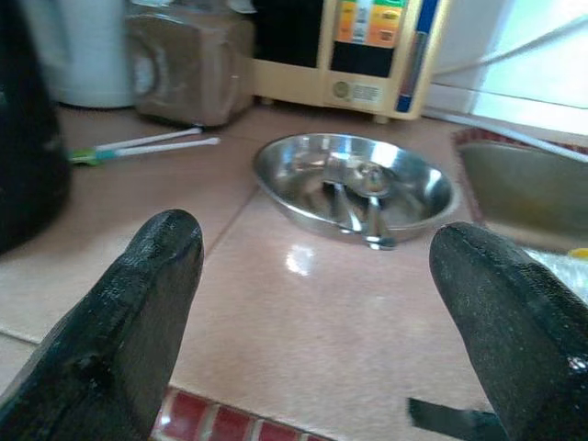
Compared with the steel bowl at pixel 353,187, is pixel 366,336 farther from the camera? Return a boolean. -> False
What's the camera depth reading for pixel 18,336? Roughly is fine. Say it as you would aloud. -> Seven inches.
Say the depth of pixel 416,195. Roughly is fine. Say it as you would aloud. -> Thirteen inches.
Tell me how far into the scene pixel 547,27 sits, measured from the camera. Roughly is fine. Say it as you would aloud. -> Twenty inches.
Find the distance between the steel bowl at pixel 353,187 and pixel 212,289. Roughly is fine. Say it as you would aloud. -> Six inches.
